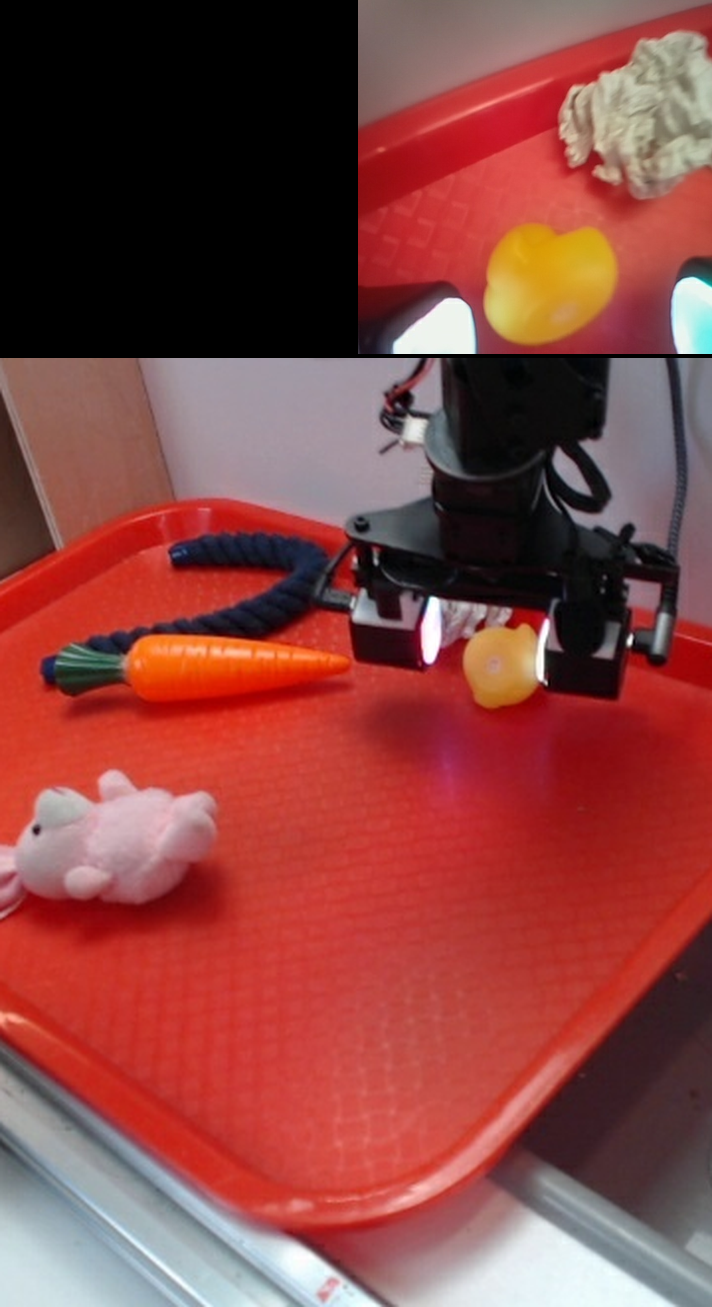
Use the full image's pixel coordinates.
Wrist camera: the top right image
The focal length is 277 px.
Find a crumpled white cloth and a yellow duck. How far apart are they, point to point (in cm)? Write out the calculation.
Crumpled white cloth: pixel (656, 113), depth ≈ 7.2 cm
Yellow duck: pixel (549, 284), depth ≈ 6.0 cm
Gap in the image plane ≈ 4.9 cm
Depth gap = 7.2 − 6.0 = 1.2 cm
Distance = √(gap in the image plane² + depth gap²) = √(4.9² + 1.2²) = 5.0 cm
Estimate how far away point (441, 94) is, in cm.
8.2
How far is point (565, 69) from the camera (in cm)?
9.0
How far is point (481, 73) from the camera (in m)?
0.09
